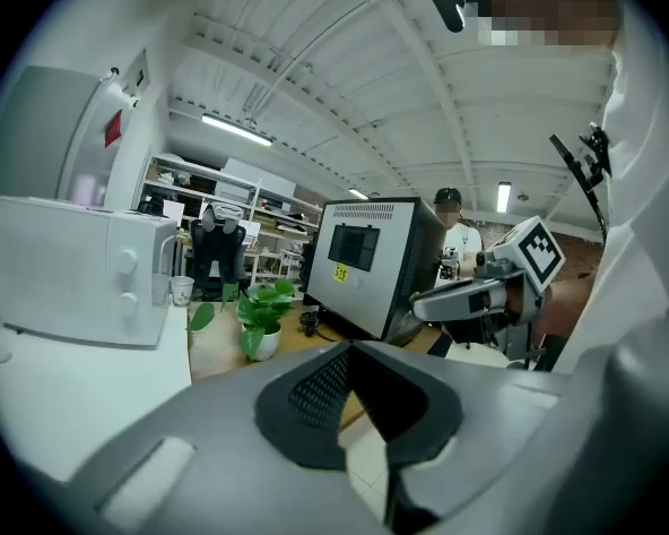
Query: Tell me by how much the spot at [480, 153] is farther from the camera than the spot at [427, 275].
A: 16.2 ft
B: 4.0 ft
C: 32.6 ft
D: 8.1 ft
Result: B
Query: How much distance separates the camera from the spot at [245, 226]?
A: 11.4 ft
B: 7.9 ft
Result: B
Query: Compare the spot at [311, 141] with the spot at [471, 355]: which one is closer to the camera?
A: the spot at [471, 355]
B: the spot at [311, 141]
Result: A
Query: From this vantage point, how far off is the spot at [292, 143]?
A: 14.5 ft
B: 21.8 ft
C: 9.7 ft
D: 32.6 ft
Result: C
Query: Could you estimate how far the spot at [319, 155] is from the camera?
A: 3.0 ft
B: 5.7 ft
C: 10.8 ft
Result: C
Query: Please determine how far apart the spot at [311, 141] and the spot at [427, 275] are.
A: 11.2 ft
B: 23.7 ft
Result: A
